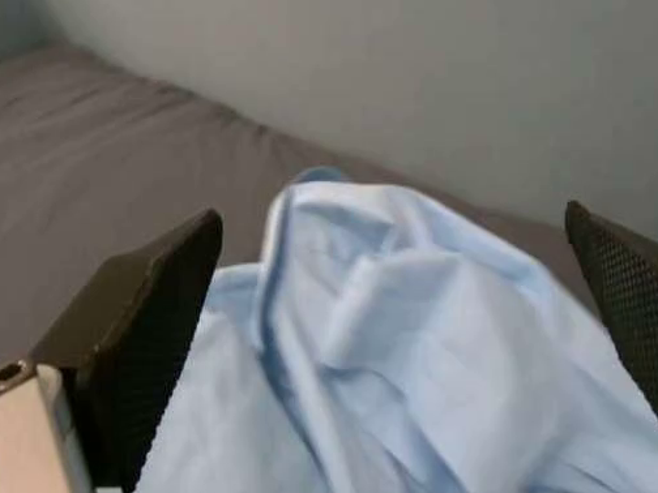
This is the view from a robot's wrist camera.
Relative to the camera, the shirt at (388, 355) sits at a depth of 33.8 centimeters.
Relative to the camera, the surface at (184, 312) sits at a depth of 10.3 centimeters.
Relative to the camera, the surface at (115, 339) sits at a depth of 8.0 centimeters.
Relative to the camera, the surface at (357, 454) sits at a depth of 31.6 centimeters.
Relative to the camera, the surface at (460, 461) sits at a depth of 27.2 centimeters.
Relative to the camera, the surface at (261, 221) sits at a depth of 61.1 centimeters.
